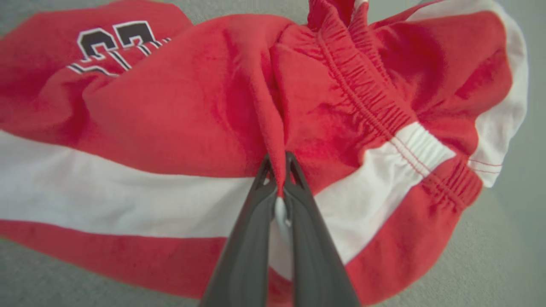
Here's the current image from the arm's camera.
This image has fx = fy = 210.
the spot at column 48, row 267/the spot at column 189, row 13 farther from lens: The spot at column 189, row 13
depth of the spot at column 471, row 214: 8 inches
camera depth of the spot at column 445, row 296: 6 inches
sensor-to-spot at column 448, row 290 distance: 6 inches
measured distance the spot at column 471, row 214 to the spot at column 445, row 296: 4 inches
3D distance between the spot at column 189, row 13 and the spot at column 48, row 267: 6 inches
